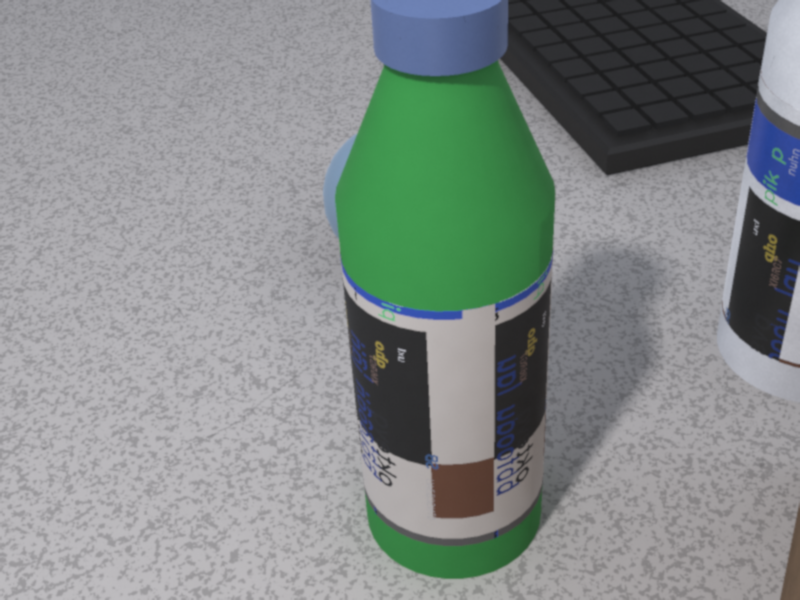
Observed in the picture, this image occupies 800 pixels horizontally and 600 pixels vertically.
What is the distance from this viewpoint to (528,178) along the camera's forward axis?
0.25 meters

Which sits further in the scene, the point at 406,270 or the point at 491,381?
the point at 491,381

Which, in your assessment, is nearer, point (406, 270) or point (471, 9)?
point (471, 9)

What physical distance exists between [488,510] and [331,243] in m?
0.18

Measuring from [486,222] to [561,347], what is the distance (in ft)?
0.53

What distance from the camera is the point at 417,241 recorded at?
24.8 centimetres

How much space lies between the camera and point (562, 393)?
379mm

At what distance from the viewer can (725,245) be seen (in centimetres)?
44.3

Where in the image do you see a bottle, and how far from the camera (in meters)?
(447, 292), 0.255 meters

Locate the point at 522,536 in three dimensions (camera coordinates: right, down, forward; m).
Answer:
(0.036, 0.069, 0.321)

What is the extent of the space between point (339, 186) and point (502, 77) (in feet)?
0.16

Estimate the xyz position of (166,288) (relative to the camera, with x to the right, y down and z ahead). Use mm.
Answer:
(-94, -5, 439)

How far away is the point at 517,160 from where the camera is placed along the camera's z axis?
24.9cm

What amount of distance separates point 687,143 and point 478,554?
0.25m

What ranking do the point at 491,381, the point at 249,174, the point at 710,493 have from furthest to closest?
the point at 249,174, the point at 710,493, the point at 491,381

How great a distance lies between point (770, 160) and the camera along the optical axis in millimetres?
332

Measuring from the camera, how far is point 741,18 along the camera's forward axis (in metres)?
0.58

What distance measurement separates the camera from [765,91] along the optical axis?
1.076ft
